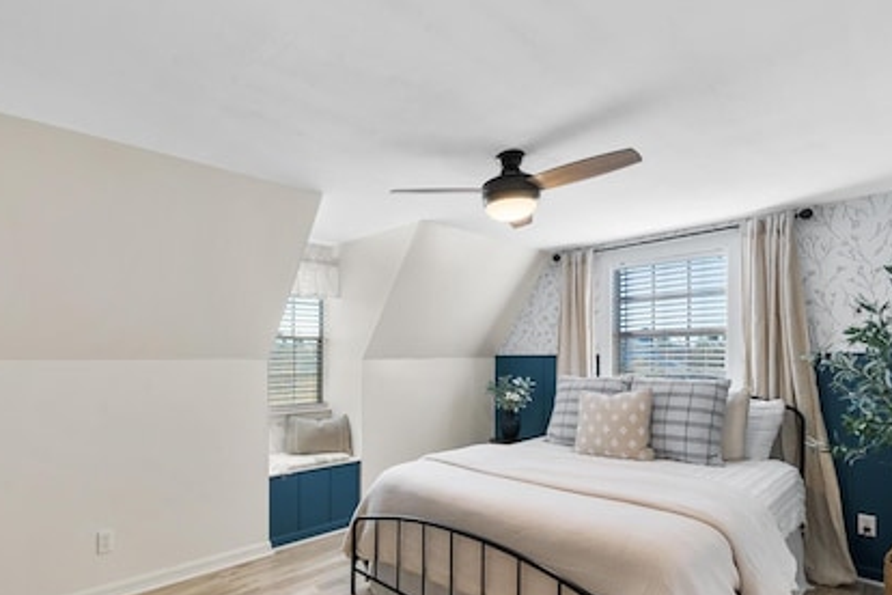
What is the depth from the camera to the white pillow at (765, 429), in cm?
321.3
